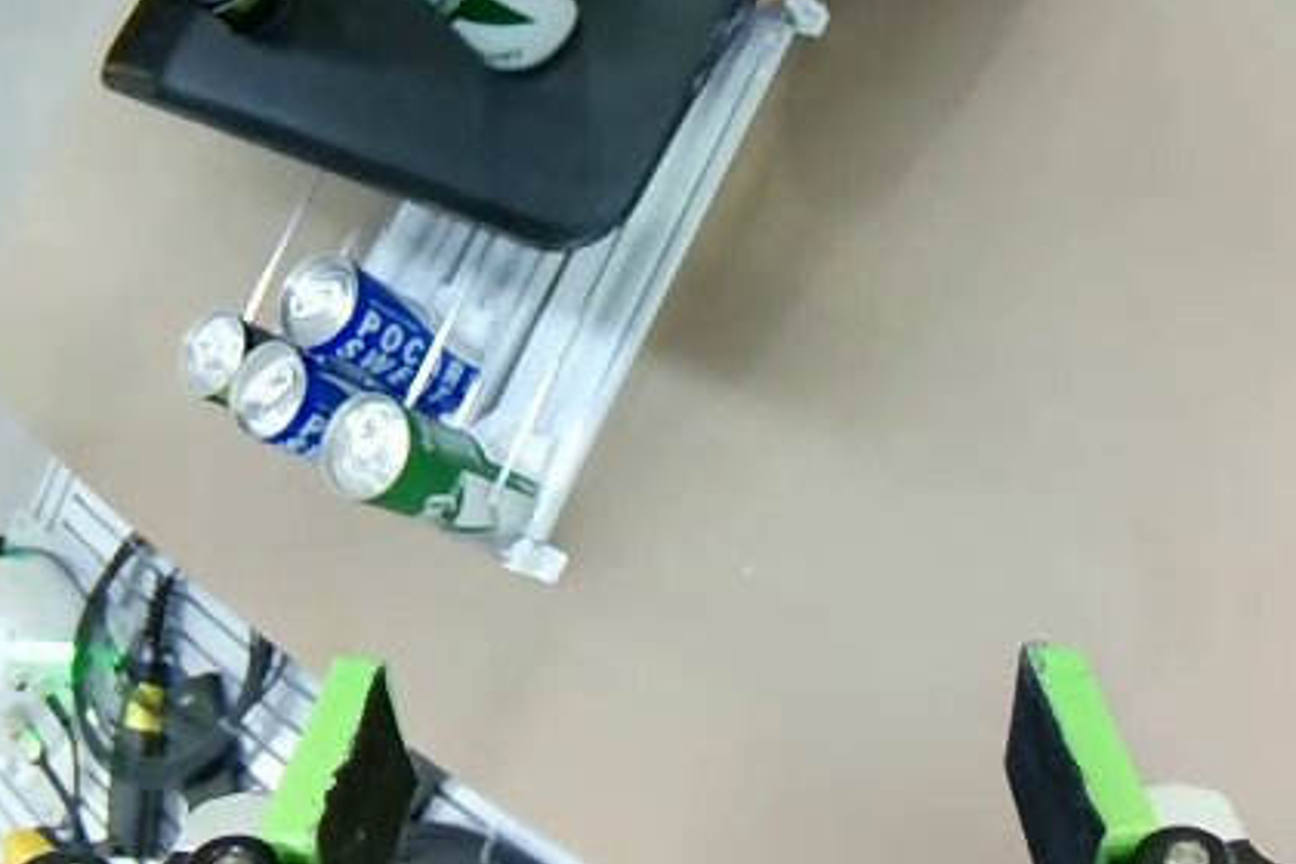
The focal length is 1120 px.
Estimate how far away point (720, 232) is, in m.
0.65
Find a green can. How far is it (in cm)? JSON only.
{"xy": [393, 458], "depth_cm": 50.4}
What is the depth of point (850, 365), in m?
0.60
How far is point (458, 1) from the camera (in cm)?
45.3
